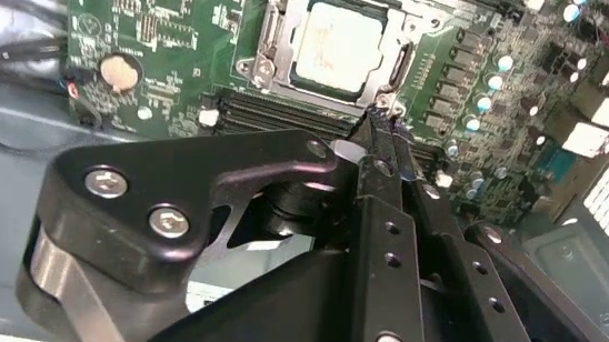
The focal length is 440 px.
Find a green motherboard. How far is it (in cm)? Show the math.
Pixel: (229, 13)
Endpoints: (69, 60), (598, 60)
Size in pixels = 598 - 69 = 529 px
Real size ≈ 30.1 cm
Depth = focal length × real size / size in pixels = 440 × 30.1 / 529 = 25.0 cm
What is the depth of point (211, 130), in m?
0.259
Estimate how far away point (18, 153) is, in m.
0.229
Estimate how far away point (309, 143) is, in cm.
11.1
